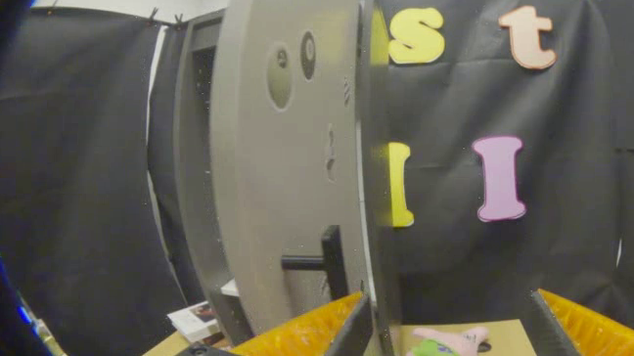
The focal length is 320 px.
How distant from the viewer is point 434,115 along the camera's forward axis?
0.927 meters

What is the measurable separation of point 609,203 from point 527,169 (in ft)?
1.076

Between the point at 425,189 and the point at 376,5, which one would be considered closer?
the point at 376,5

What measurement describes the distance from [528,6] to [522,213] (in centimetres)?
85.2

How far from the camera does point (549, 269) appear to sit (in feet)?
2.646

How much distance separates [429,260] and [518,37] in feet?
3.052

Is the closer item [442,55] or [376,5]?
[376,5]

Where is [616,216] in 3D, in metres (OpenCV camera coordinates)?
(0.944, 0.161, 0.669)

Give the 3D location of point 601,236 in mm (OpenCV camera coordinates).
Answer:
(899, 240, 702)

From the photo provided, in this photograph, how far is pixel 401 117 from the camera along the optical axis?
3.192ft

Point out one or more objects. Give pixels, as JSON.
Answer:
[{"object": "shoe cabinet door", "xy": [282, 141]}, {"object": "dark bar handle", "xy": [316, 261]}]

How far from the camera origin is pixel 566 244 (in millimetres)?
772

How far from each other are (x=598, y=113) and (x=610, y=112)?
49 mm

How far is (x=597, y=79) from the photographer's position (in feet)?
2.199

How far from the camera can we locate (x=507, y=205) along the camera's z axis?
85.5cm

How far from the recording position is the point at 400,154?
0.982m

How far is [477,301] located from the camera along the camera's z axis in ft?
3.047
